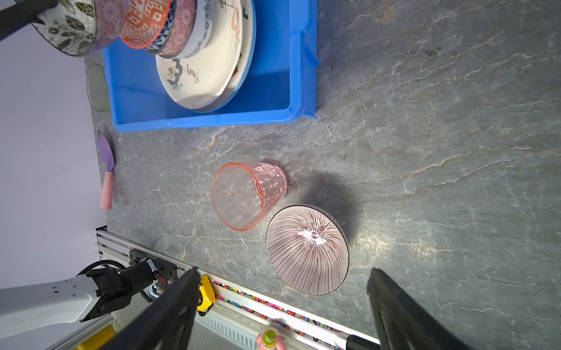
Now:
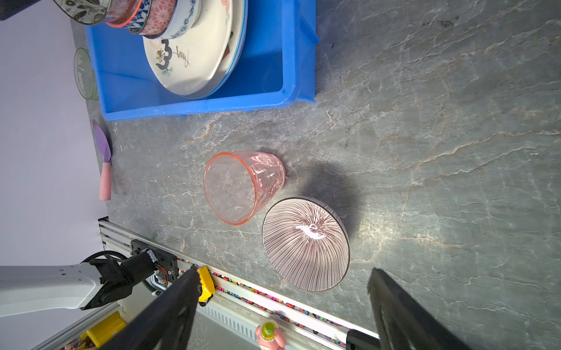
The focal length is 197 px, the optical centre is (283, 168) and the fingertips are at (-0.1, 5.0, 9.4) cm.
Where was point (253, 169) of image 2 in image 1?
[259, 178]
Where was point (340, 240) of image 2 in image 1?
[339, 246]
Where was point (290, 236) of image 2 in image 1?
[292, 243]
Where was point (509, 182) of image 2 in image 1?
[490, 191]
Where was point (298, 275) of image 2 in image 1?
[300, 279]
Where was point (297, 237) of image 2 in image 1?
[299, 244]
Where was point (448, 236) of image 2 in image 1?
[439, 241]
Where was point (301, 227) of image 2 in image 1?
[303, 234]
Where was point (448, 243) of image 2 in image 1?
[439, 248]
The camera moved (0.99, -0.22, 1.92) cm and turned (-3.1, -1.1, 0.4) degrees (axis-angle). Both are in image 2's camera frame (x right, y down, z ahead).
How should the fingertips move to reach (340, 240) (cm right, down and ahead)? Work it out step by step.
Match in image 1: (339, 246)
Lens distortion: small
With the camera's turn undone = (339, 246) rotated by (3.1, 1.1, -0.4) degrees = (342, 234)
Disparity in y = 234 - 240 = -6 px, too small to triangulate
Depth ~ 24.0 cm
Right of the camera ~ 6.8 cm
Down from the camera ~ 8.2 cm
Offset = (right, down, depth) - fingertips = (6.8, 8.2, 24.0) - (-0.1, 5.0, 9.4) = (6.9, 3.2, 14.6) cm
Between the fingers? no
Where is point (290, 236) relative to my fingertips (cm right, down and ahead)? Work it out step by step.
Match in image 1: (292, 243)
Lens distortion: small
With the camera's turn undone = (292, 243) rotated by (3.1, 1.1, -0.4) degrees = (296, 231)
Disparity in x = 296 - 290 = 6 px, too small to triangulate
Depth ~ 27.7 cm
Right of the camera ~ 0.9 cm
Down from the camera ~ 9.0 cm
Offset = (right, down, depth) - fingertips = (0.9, 9.0, 27.7) - (-0.1, 5.0, 9.4) = (1.0, 4.0, 18.3) cm
Between the fingers? no
